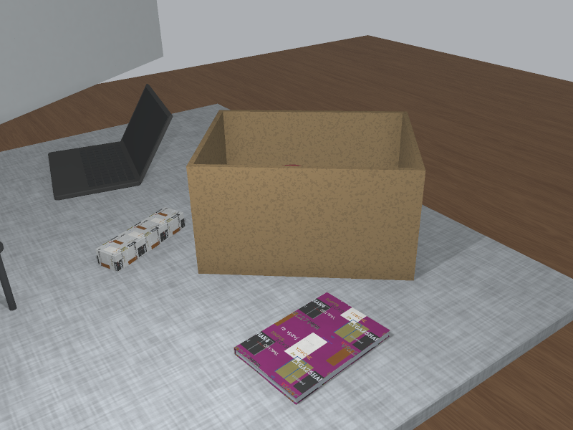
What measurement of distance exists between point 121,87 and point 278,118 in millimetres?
4354

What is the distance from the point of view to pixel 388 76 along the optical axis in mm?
5338

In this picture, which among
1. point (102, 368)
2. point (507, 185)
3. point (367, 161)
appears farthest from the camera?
point (507, 185)

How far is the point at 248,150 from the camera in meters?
1.257

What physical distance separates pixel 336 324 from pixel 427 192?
7.939 feet

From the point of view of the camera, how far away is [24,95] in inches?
178.38

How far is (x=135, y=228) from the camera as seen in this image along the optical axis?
114.9cm

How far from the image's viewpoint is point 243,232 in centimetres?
102.0

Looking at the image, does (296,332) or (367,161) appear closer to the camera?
(296,332)

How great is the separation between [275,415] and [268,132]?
64.4cm

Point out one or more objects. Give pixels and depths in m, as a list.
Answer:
- box [140,239]: 1.112 m

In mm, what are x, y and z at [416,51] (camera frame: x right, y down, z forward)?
(1410, -1768, 6171)

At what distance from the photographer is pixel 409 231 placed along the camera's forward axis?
3.247ft

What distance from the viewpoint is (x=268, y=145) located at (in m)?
1.246

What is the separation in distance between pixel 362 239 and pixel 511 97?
165.16 inches

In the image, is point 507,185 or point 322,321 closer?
point 322,321

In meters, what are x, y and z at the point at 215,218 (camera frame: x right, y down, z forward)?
(-0.125, 0.006, 1.010)

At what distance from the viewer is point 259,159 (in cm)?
126.5
